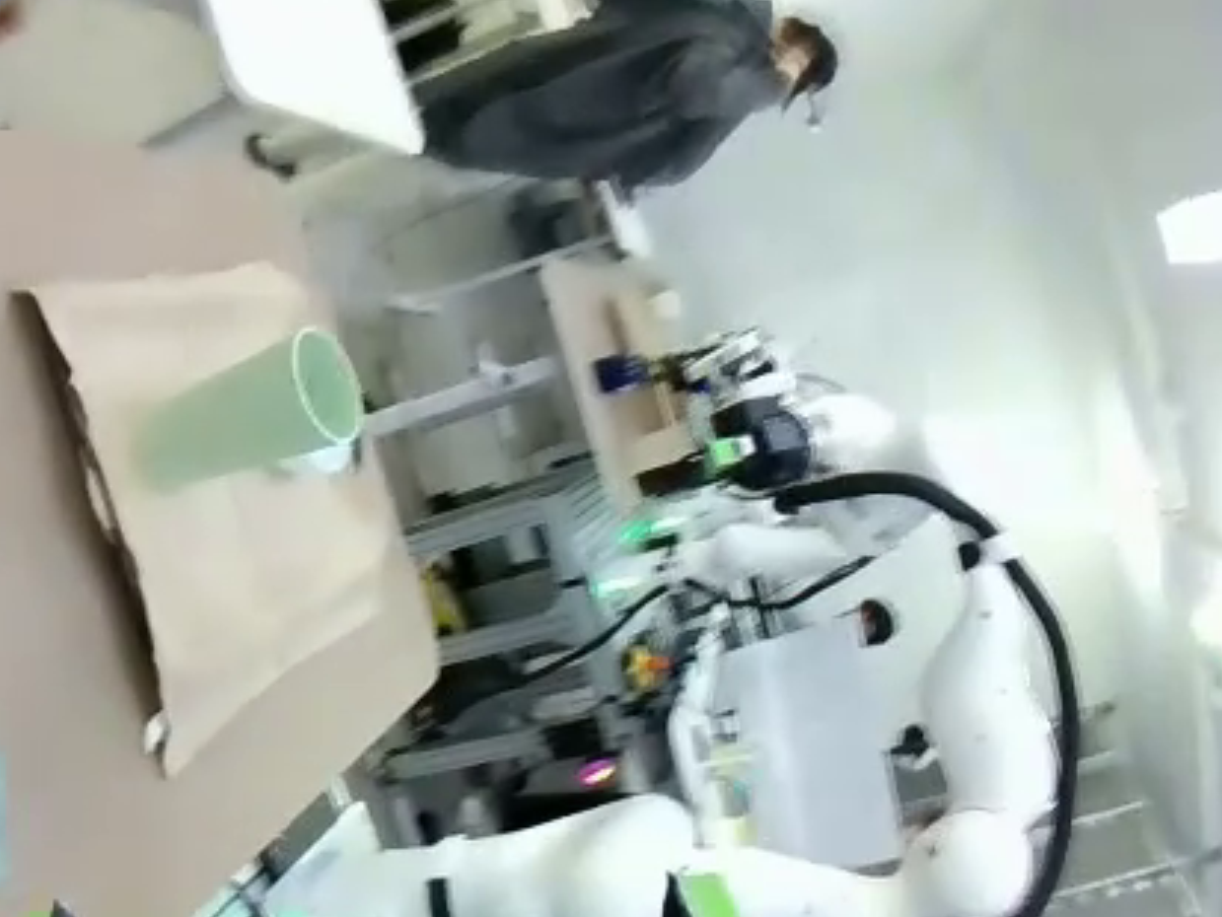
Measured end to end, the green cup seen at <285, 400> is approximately seventeen centimetres.
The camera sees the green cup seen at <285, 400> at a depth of seventy-three centimetres.
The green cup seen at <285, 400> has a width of eight centimetres.
